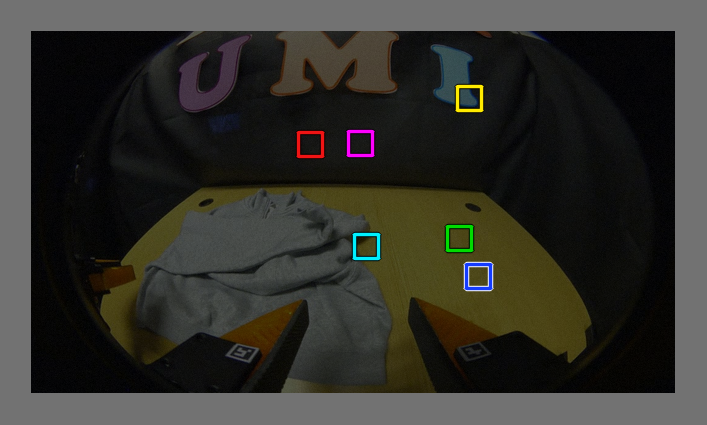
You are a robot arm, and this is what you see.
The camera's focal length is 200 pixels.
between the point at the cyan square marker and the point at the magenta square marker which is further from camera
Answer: point at the magenta square marker
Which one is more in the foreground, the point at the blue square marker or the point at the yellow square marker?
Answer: point at the blue square marker
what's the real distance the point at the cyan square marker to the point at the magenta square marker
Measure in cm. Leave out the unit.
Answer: 35.2
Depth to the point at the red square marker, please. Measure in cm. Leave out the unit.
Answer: 54.7
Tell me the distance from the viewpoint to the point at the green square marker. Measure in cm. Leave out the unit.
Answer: 39.3
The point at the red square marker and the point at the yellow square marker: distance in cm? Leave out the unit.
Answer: 54.7
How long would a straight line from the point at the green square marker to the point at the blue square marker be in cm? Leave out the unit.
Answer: 12.6
